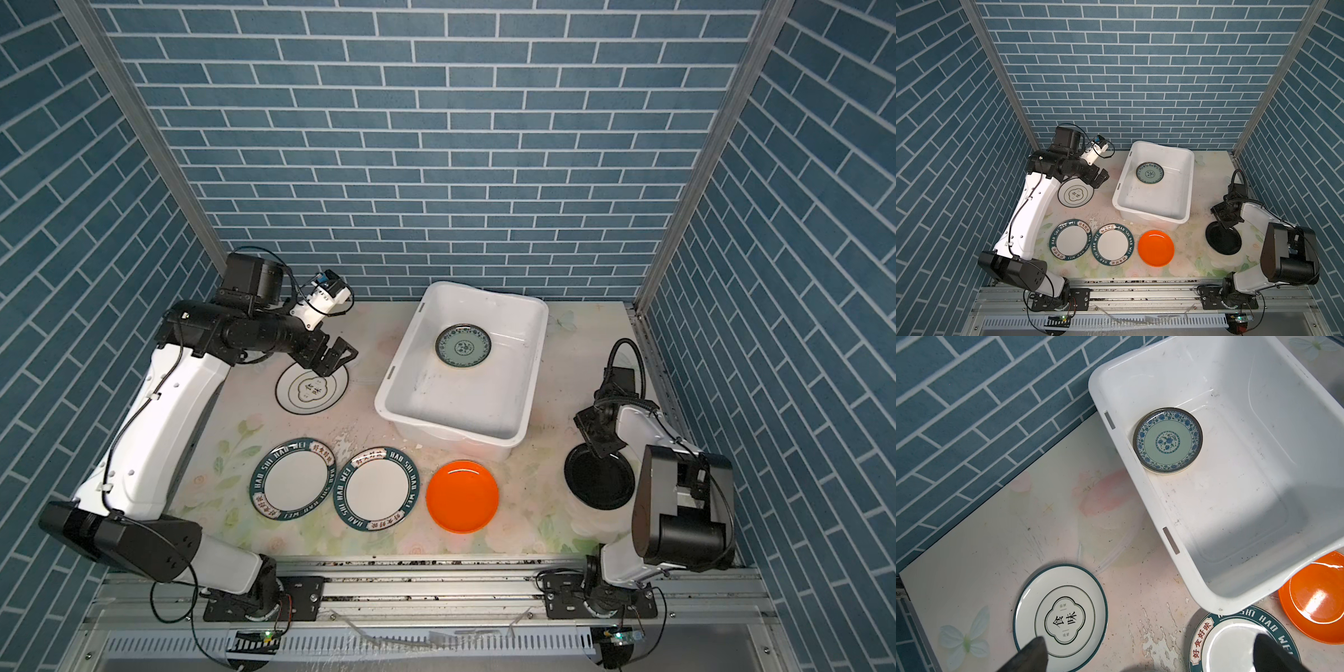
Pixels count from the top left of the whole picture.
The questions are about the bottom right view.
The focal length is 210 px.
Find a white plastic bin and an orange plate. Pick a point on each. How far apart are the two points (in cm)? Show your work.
White plastic bin: pixel (1240, 597), depth ≈ 25.3 cm
Orange plate: pixel (1325, 597), depth ≈ 37.7 cm
Difference across the image ≈ 21.0 cm
Depth difference = 37.7 − 25.3 = 12.4 cm
Total distance = √(difference across the image² + depth difference²) = √(21.0² + 12.4²) = 24.4 cm
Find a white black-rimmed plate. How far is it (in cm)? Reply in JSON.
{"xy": [1065, 617], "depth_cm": 40.2}
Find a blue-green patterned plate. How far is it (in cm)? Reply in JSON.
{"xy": [1167, 440], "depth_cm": 46.5}
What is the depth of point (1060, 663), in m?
0.381
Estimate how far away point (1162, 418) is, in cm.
47.2
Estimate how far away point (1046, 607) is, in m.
0.410
